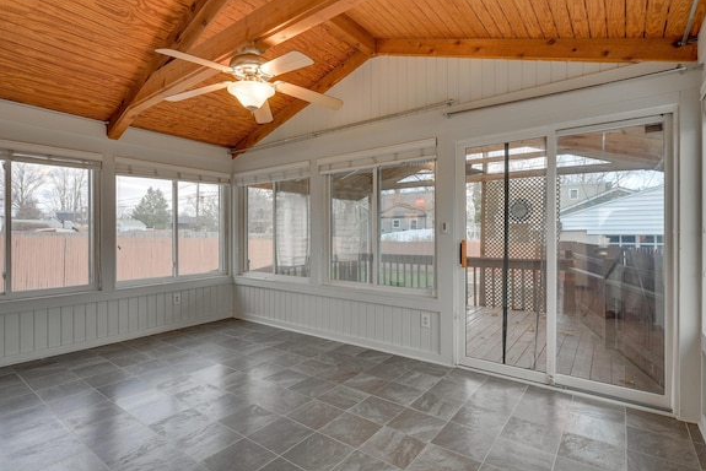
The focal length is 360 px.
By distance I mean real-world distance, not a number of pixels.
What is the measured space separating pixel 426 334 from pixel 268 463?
83.6 inches

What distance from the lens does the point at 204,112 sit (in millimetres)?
4594

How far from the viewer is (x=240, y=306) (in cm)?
567

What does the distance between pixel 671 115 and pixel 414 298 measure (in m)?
2.60

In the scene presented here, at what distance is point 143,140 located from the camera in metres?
4.64

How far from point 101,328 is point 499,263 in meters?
4.62

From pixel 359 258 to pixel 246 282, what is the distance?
83.4 inches

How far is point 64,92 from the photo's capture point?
366cm

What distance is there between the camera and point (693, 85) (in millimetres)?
2542

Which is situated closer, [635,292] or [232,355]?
[635,292]

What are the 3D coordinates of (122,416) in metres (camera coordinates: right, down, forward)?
(-1.72, 1.34, 2.65)

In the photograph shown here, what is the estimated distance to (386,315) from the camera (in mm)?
4103

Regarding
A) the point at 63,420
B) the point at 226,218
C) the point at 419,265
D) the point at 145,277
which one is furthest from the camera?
the point at 226,218

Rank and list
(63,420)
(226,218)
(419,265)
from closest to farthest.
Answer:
(63,420)
(419,265)
(226,218)

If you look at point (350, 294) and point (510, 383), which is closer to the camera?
point (510, 383)

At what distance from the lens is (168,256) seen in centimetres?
503

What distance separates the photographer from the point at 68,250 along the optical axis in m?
4.12

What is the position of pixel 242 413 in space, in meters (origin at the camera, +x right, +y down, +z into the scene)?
(-0.83, 1.34, 2.70)

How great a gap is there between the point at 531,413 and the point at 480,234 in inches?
61.7

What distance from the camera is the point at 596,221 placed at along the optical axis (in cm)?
302

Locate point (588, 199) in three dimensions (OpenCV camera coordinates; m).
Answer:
(1.96, -0.31, 3.03)

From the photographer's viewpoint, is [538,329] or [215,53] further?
[538,329]

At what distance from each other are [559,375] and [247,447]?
258 cm
